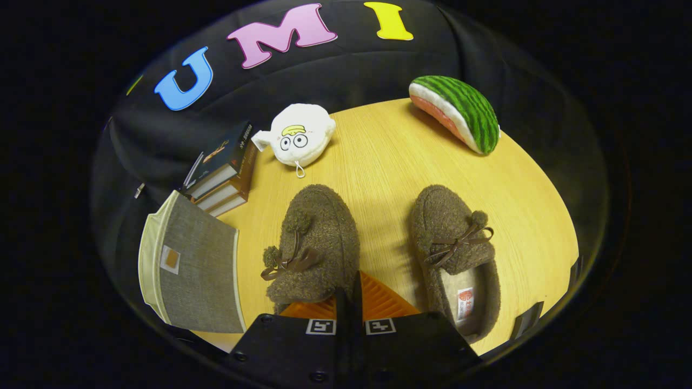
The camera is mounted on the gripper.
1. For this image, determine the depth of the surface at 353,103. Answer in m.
About 0.610 m.
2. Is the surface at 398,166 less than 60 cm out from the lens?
Yes.
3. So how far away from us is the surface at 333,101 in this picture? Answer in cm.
About 58.5 cm.
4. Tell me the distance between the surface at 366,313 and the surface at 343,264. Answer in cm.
About 5.0 cm.
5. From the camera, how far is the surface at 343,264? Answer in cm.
About 12.5 cm.
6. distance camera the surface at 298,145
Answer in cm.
About 32.6 cm.
